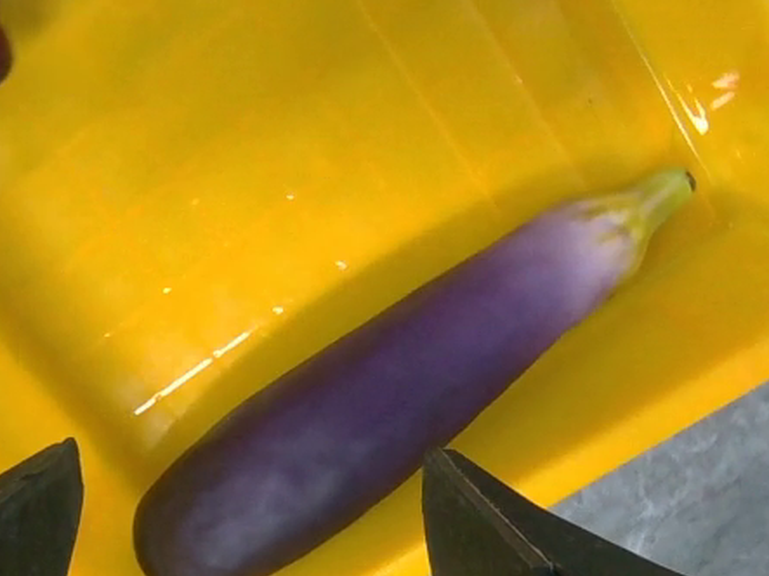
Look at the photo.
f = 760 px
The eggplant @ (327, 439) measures 0.04 m across.
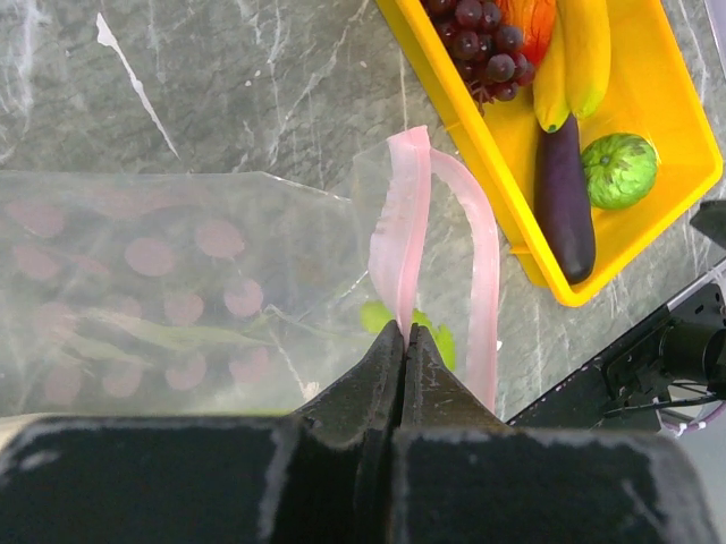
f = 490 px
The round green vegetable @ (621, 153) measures 0.06 m across.
